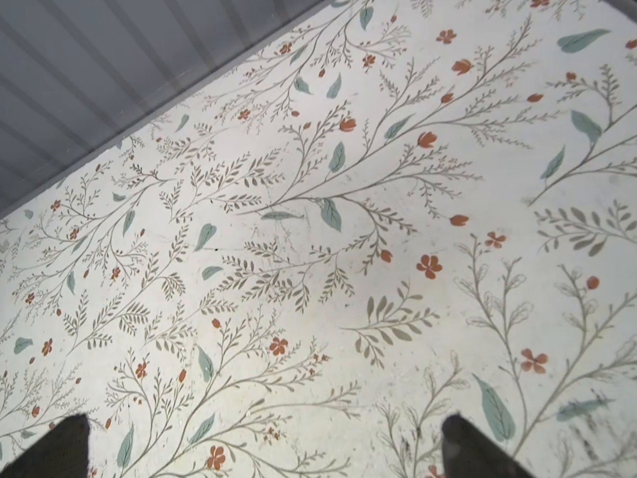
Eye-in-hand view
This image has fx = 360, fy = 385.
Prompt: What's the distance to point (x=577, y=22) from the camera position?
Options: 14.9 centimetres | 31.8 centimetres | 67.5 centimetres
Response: 31.8 centimetres

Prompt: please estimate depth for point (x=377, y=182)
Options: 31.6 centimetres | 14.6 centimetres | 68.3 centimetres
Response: 31.6 centimetres

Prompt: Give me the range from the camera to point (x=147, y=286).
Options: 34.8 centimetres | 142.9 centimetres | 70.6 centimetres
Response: 34.8 centimetres

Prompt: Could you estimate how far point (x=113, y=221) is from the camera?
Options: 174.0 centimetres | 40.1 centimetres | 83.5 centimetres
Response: 40.1 centimetres

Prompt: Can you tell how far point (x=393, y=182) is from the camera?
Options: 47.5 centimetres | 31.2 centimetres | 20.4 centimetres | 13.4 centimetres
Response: 31.2 centimetres

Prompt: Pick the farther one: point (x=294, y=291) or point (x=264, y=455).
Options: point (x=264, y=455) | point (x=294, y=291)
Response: point (x=294, y=291)

